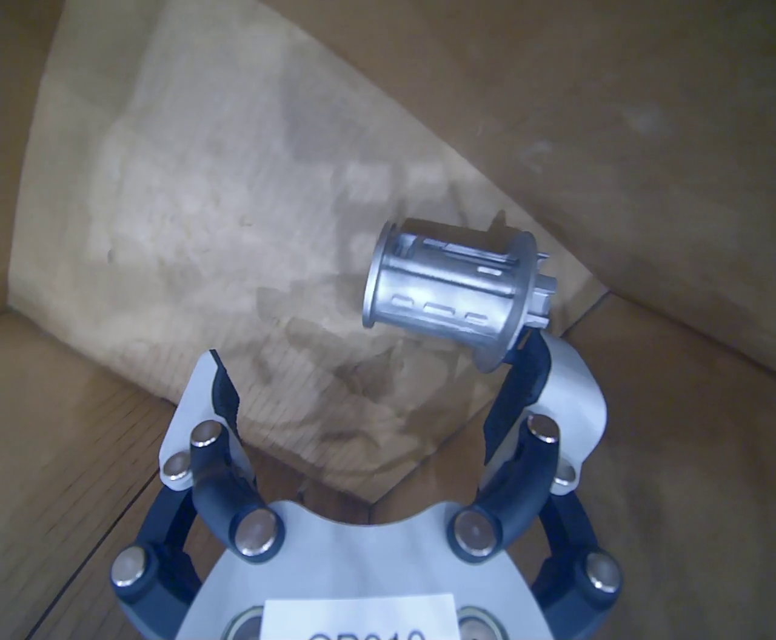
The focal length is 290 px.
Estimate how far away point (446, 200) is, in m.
0.134
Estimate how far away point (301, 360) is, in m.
0.173
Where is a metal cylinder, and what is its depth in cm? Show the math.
Position in the image: (450, 293)
Endpoints: (374, 247), (549, 313)
Apparent span = √((549 − 374)² + (313 − 247)²) = 187 px
Actual span ≈ 7.2 cm
Depth = focal length × actual span ÷ apparent span = 290 × 7.2 ÷ 187 = 11.2 cm
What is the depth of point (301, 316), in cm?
16.2
